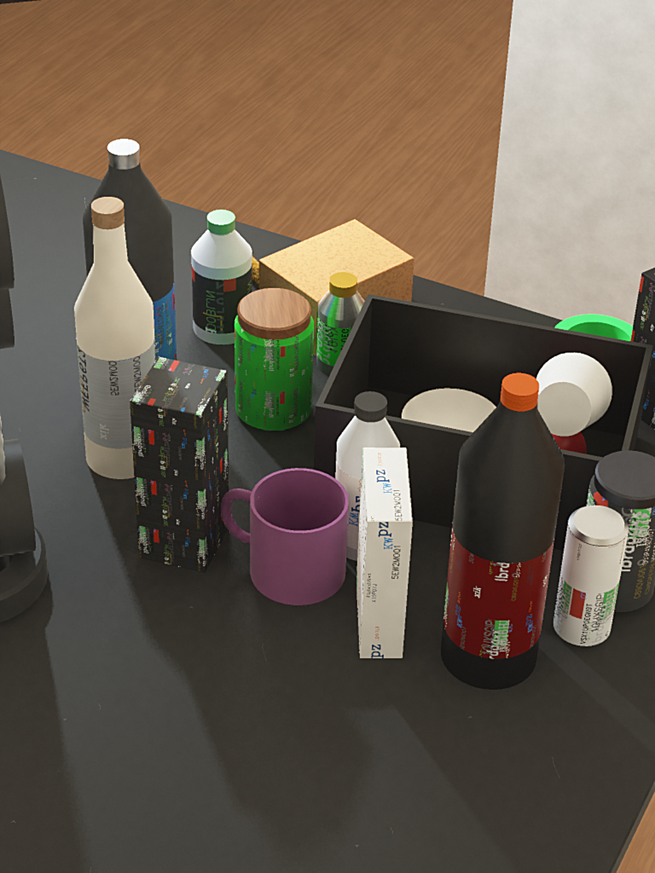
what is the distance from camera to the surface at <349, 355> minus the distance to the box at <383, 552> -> approx. 26 cm
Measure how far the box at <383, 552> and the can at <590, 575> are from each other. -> approx. 19 cm
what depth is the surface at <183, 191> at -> approx. 400 cm
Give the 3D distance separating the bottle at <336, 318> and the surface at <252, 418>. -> approx. 14 cm
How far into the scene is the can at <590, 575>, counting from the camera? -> approx. 156 cm
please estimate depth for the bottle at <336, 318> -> approx. 188 cm
